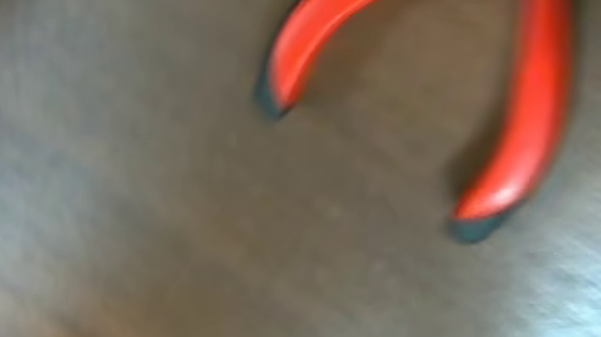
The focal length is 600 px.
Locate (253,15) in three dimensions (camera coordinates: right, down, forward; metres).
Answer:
(-0.012, -0.039, 0.154)

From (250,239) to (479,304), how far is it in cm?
7.3

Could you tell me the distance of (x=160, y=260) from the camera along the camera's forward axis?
0.211 metres

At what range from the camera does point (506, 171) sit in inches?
5.51

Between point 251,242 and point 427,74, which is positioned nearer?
point 427,74

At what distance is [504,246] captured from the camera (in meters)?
0.155

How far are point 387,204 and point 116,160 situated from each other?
91 mm

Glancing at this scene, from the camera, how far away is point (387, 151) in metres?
0.156

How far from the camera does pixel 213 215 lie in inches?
7.52

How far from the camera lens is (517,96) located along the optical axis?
13.2 centimetres

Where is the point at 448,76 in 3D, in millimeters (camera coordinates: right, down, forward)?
(36, -22, 141)

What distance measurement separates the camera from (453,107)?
14.4cm

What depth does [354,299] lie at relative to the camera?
18.4 centimetres

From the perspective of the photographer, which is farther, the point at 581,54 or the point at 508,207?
the point at 508,207

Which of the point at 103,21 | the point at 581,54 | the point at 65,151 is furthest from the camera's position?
the point at 65,151

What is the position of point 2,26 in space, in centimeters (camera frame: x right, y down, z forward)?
(-9.1, -4.4, 19.0)

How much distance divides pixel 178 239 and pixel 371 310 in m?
0.068

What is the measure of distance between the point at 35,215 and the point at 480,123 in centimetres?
16.5

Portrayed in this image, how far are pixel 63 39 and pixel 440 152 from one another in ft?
0.383

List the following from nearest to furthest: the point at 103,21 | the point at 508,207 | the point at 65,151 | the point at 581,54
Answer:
the point at 581,54 → the point at 508,207 → the point at 103,21 → the point at 65,151

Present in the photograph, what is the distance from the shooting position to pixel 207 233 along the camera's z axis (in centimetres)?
19.6

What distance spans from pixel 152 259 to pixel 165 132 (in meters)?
0.052

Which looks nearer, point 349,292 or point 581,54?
point 581,54
